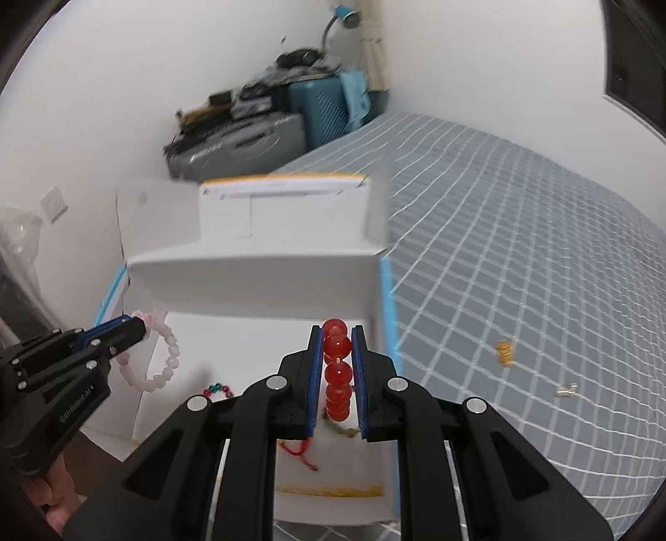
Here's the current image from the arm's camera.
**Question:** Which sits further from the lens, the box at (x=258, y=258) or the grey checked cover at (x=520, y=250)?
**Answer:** the grey checked cover

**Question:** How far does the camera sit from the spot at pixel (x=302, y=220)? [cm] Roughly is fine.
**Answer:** about 47 cm

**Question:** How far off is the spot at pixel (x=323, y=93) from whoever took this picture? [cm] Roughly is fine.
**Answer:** about 77 cm

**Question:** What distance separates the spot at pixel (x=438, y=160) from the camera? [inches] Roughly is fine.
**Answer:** about 29 in

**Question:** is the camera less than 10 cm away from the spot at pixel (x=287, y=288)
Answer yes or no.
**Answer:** no

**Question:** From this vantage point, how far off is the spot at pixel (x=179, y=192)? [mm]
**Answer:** about 386 mm

